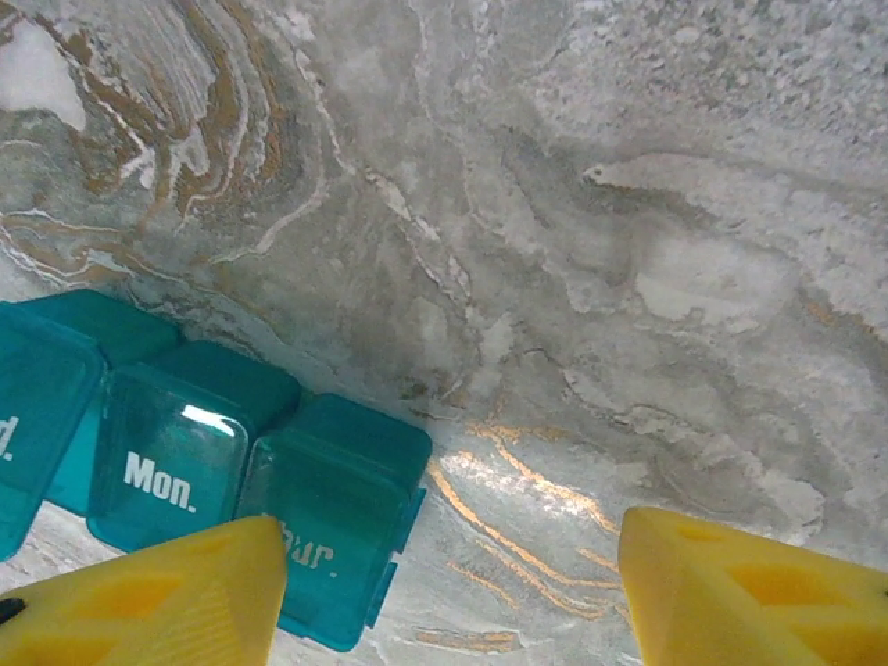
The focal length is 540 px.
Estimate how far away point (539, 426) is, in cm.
10.4
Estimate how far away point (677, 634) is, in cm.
7.3
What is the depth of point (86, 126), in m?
0.108
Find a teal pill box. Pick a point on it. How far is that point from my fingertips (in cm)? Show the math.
Where the fingertips would meet: at (452, 538), depth ≈ 9.3 cm
Teal pill box: at (337, 475), depth ≈ 9.0 cm
Forward = object depth − fingertip depth = 9.0 − 9.3 = -0.3 cm
Right of the fingertips ≈ -1.9 cm
Down from the fingertips ≈ -1.2 cm
Straight-line distance = √(forward² + right² + down²) = √((-0.3)² + (-1.9)² + (-1.2)²) = 2.3 cm
